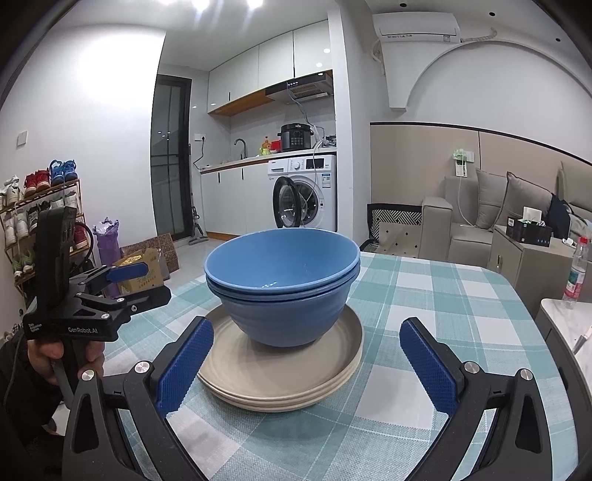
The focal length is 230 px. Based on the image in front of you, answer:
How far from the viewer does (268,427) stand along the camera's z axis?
0.16 meters

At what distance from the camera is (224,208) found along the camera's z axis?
8.033 feet

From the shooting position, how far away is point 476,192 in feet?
4.57

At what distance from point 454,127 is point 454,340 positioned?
2032 mm

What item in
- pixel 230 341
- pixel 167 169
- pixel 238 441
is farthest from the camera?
pixel 167 169

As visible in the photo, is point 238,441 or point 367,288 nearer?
point 238,441

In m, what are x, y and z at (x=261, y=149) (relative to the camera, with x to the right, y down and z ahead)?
(-0.439, -1.038, 2.018)

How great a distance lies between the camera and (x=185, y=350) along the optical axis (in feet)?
0.25

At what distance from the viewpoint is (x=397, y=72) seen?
1448 mm

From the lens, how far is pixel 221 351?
0.24 meters

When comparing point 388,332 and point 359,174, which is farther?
point 359,174

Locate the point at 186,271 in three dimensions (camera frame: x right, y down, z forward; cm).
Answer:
(-101.7, 13.1, 172.3)

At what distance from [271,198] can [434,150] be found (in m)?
1.57

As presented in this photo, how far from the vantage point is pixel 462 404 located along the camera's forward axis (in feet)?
0.15

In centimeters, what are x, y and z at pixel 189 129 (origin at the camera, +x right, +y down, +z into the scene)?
(-144.1, -155.2, 220.1)

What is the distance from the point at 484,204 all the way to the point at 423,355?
181.6 cm

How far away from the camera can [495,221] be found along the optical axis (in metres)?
1.21

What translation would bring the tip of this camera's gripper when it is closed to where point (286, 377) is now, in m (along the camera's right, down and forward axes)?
(-0.021, 0.084, 0.073)

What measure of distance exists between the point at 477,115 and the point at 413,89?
0.65 m

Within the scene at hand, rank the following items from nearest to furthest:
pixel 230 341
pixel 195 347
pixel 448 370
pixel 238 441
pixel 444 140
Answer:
pixel 448 370
pixel 195 347
pixel 238 441
pixel 230 341
pixel 444 140

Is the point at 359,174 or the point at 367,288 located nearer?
the point at 367,288

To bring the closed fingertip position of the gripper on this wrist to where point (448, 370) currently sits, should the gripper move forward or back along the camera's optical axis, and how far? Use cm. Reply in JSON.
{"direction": "back", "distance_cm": 6.6}

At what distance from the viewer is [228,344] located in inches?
9.80

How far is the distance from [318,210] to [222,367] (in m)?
1.62

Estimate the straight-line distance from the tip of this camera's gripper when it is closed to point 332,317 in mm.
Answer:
93

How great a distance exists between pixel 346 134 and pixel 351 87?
42.3 centimetres

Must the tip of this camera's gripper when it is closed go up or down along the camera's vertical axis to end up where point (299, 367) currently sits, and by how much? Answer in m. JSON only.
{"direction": "down", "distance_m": 0.080}
